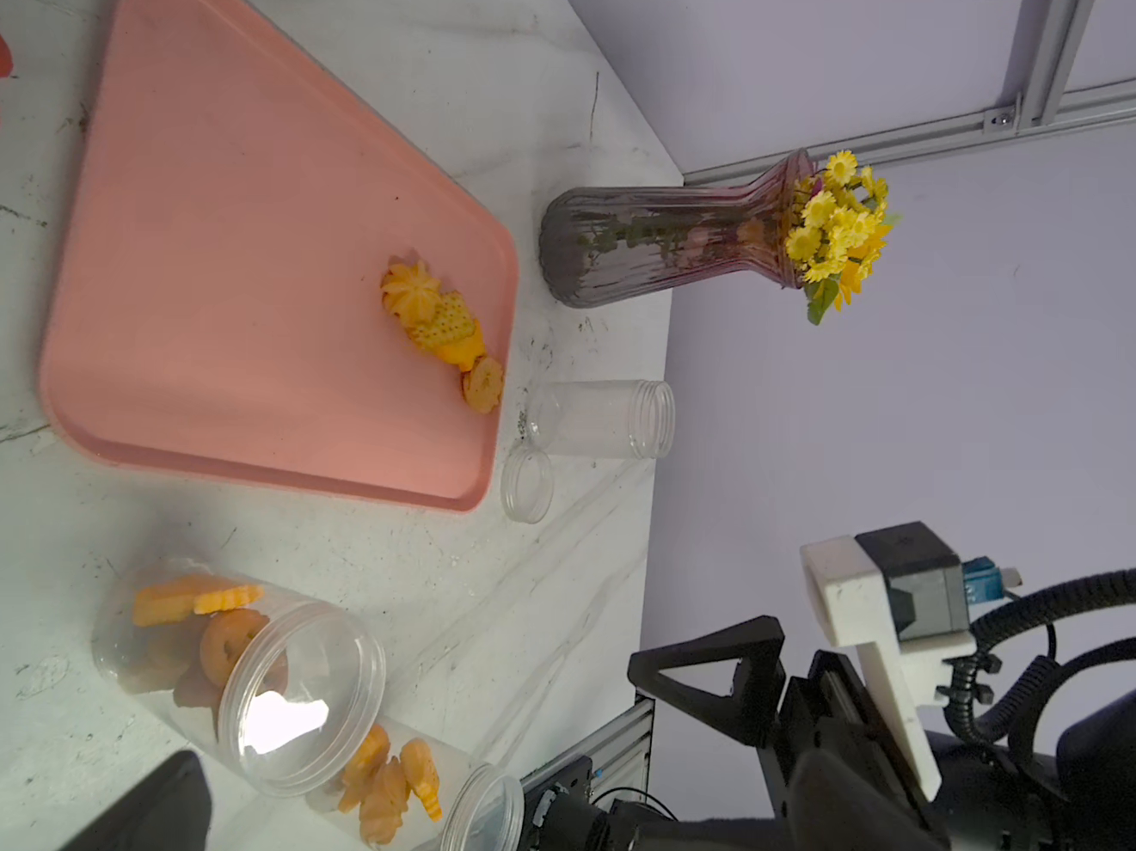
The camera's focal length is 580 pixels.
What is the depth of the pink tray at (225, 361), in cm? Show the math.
True span ≈ 22.2 cm
Edges: (257, 482), (316, 63)
Span in pixels = √((316 − 257)² + (482 − 63)²) = 423 px
Depth = focal length × true span / span in pixels = 580 × 22.2 / 423 = 30.4 cm
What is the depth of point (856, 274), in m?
0.427
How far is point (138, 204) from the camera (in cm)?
26.3
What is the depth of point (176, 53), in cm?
27.1
